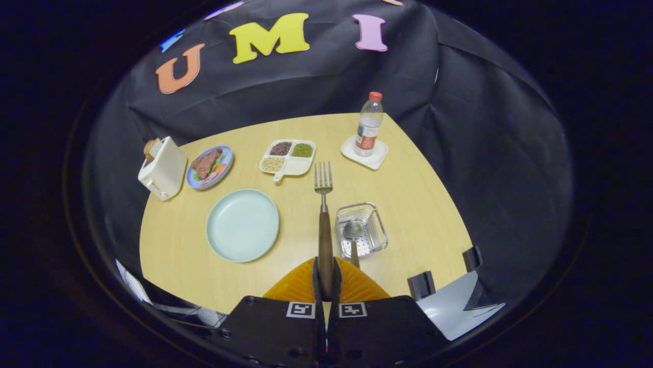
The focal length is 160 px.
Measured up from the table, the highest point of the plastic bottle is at 23 centimetres.
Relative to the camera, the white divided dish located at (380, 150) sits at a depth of 51 centimetres.
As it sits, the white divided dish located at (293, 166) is 2 centimetres tall.
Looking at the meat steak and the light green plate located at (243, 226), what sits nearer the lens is the light green plate.
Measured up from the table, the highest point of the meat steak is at 6 centimetres.
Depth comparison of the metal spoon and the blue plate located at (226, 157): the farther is the blue plate.
